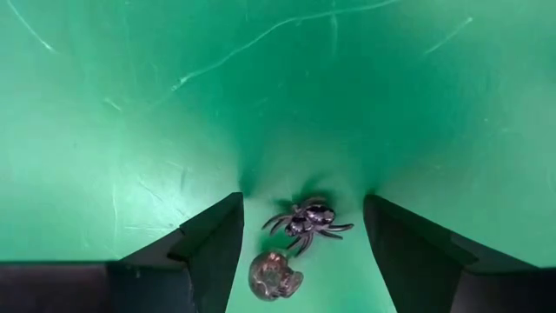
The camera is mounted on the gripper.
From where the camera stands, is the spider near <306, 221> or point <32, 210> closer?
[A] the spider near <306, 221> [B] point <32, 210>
[A]
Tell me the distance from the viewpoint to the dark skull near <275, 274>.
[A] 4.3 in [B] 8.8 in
[A]
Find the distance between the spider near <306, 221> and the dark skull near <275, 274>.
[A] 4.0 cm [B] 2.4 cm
[B]
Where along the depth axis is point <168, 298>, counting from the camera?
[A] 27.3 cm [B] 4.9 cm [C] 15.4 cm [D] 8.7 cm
[B]
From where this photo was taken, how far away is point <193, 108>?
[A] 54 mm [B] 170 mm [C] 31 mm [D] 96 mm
[D]
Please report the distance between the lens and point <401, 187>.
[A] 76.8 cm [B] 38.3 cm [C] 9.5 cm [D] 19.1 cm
[C]
